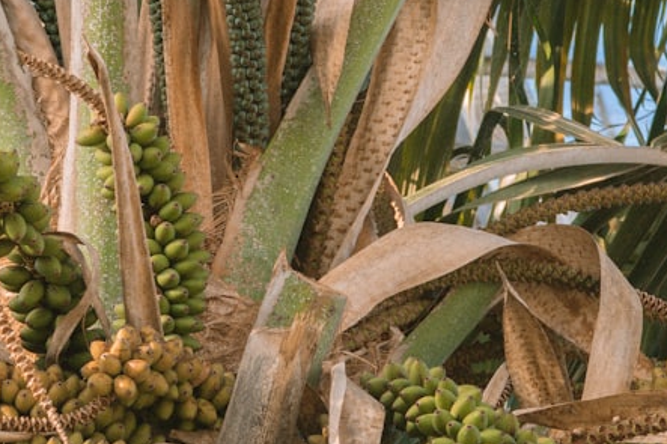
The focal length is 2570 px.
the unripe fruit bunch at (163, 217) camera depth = 2.04 m
